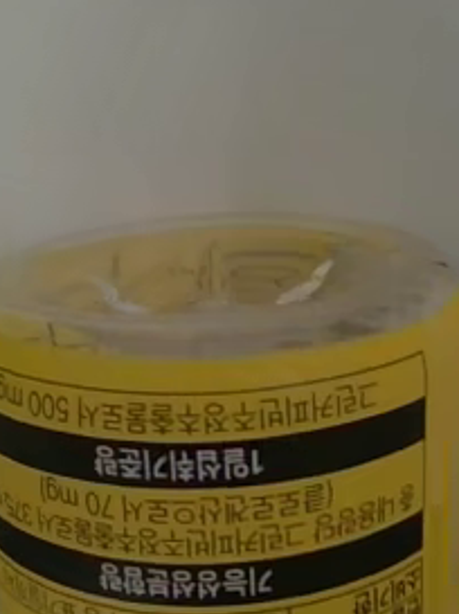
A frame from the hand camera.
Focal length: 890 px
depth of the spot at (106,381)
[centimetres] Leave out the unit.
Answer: 8.2
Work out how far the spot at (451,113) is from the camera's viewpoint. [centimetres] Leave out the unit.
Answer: 12.7
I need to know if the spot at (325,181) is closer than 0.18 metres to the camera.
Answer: Yes.
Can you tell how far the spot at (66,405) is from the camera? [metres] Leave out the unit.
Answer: 0.084
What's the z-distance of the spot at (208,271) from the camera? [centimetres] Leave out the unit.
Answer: 14.3
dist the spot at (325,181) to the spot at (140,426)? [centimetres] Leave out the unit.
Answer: 6.6
